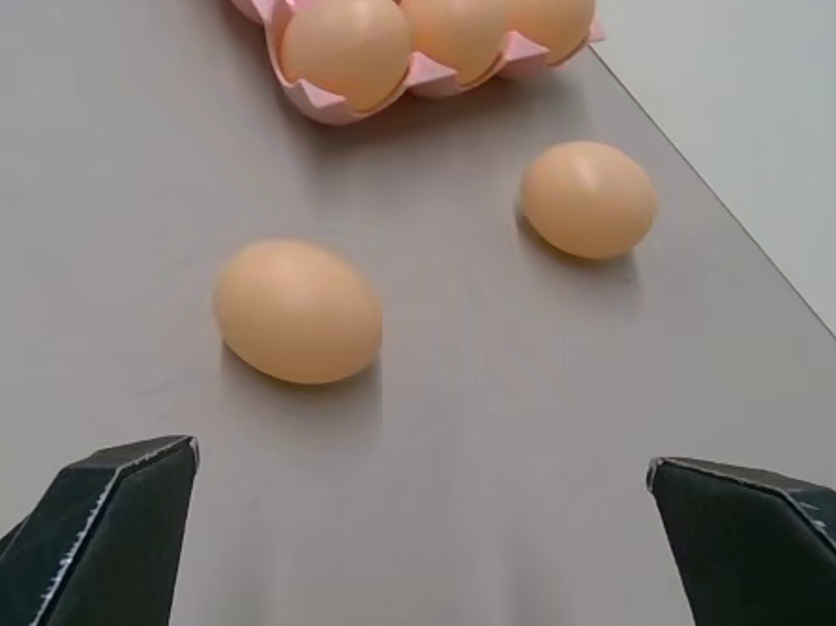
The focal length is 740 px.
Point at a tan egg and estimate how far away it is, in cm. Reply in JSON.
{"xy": [589, 199], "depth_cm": 25.1}
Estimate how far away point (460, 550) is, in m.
0.215
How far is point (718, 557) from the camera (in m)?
0.086
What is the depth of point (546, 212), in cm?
25.8
